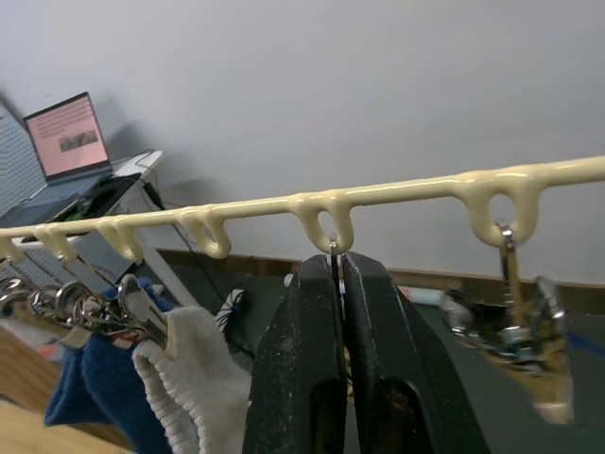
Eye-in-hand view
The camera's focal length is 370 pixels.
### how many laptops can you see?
just one

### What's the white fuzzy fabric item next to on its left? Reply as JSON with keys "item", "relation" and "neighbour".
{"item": "white fuzzy fabric item", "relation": "next to", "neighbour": "blue fabric item"}

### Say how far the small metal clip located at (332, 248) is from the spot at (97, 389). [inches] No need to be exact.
5 in

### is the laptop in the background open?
Yes, its lid is up and the screen is lit.

